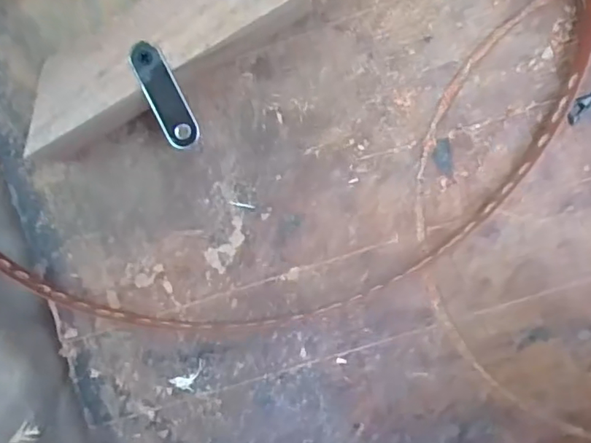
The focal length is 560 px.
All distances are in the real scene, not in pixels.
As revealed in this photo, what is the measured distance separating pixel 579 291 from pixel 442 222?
3.25 inches

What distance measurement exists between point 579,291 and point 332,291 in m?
0.134

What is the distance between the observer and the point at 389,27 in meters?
0.304

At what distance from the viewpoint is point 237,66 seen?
0.312 meters

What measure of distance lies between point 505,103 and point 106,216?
0.231 metres

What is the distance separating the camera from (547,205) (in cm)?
30.5

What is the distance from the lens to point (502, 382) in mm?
316

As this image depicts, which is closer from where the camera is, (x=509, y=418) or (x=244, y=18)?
(x=244, y=18)

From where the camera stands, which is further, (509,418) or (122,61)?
(509,418)

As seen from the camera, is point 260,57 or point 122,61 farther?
point 260,57

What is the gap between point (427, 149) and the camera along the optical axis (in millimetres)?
308

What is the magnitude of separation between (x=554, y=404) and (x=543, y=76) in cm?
18.1

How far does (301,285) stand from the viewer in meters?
0.320

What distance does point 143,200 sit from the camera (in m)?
0.325

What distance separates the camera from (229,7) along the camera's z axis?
10.60 inches

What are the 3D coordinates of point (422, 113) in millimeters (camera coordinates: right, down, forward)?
(69, -59, 307)

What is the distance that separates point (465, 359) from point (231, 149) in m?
0.176

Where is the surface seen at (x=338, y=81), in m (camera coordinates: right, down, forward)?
(0.024, -0.077, 0.308)

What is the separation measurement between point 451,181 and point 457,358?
0.099 meters

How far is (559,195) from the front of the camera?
304 mm

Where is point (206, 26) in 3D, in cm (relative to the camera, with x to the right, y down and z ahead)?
(-4.3, -9.4, 27.2)
